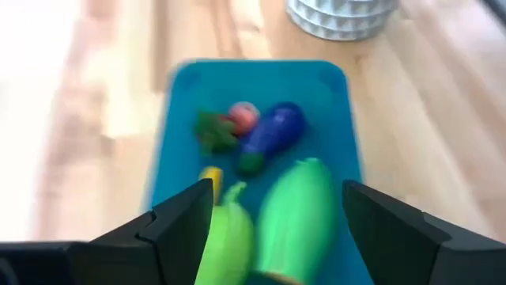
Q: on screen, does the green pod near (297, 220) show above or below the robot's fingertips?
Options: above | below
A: below
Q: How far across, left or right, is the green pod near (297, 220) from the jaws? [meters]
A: right 0.016m
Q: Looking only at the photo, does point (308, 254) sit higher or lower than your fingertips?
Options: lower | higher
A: lower
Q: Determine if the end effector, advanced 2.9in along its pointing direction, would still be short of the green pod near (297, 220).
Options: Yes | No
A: No
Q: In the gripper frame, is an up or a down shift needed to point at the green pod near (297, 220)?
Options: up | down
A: down
